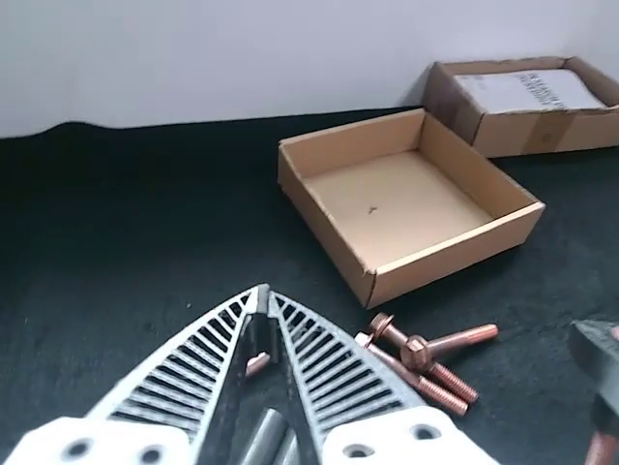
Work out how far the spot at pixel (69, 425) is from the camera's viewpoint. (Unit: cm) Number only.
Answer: 7.2
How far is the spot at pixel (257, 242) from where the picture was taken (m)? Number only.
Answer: 0.330
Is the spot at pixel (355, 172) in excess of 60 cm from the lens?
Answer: no
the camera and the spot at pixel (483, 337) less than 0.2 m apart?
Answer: no
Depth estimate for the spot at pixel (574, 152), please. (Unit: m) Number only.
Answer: 0.485
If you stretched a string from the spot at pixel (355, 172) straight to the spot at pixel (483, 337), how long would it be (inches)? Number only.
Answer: 6.9
